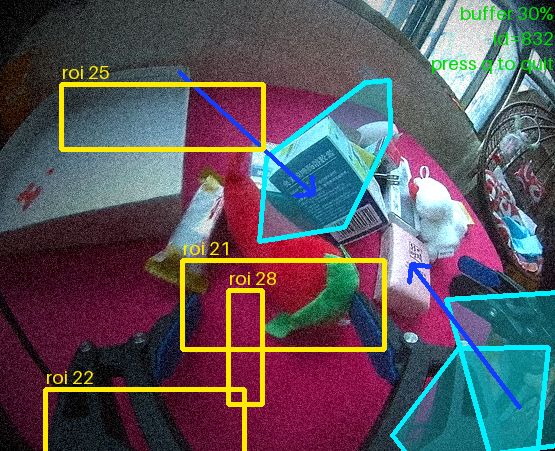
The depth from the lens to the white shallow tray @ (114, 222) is 3.9 inches.
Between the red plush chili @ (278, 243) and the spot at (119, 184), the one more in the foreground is the red plush chili @ (278, 243).
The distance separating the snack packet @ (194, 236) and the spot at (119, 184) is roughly 3.8 inches.
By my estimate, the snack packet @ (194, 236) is 4.6 inches from the camera.
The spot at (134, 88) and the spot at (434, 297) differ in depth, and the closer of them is the spot at (434, 297).
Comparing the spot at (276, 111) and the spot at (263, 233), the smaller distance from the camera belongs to the spot at (263, 233).
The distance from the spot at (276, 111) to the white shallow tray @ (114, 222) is 11.1 inches.
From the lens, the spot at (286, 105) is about 12.4 inches away.
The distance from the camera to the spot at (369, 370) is 4.8 inches.
